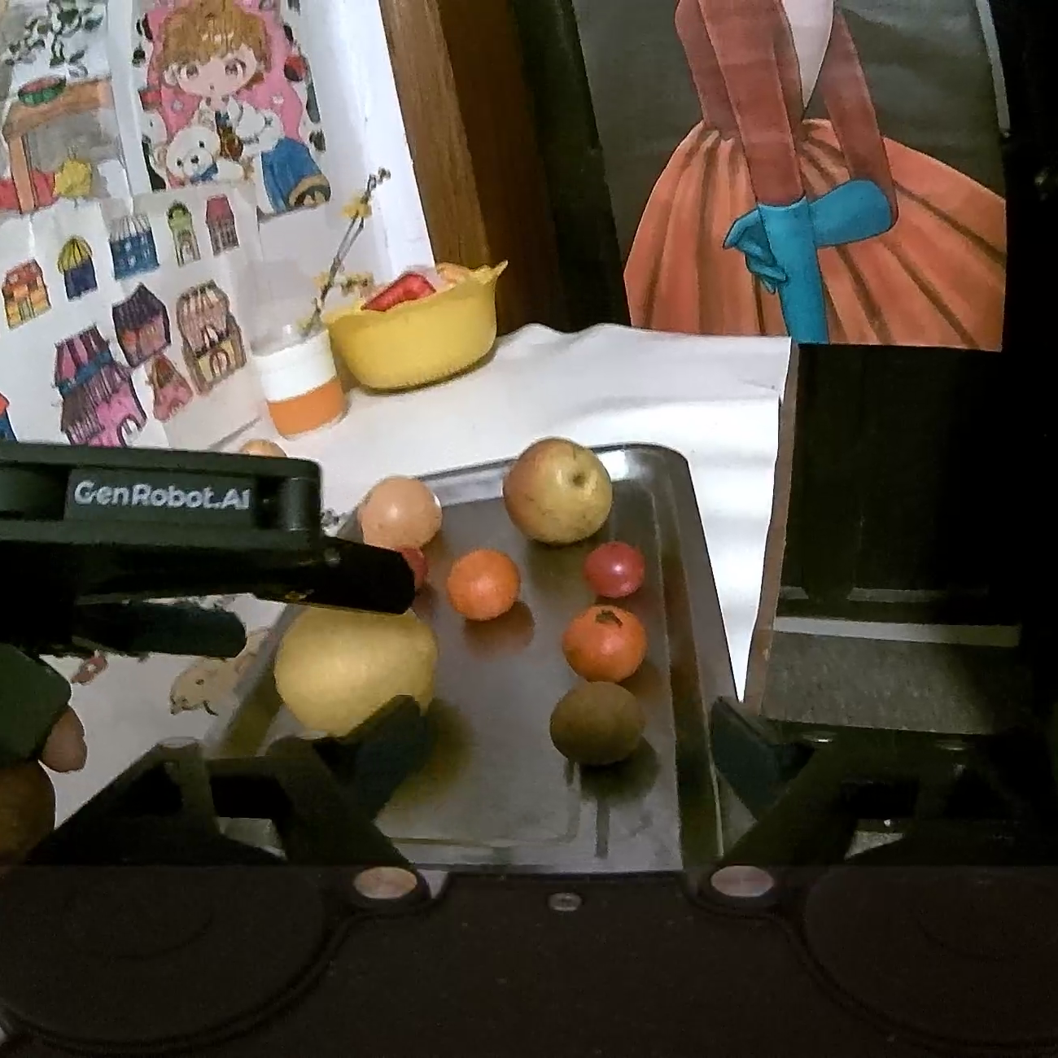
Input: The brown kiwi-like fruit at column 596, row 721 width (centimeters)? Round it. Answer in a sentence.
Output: The physical width of the brown kiwi-like fruit at column 596, row 721 comes out to 3 cm.
